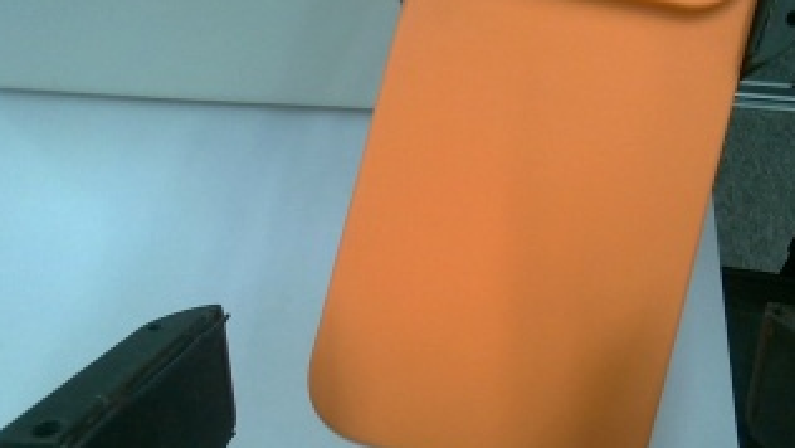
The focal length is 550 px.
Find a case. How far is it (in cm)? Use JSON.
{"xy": [529, 242], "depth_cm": 10.9}
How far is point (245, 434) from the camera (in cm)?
19.5
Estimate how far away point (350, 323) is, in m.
0.111
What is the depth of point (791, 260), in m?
0.452
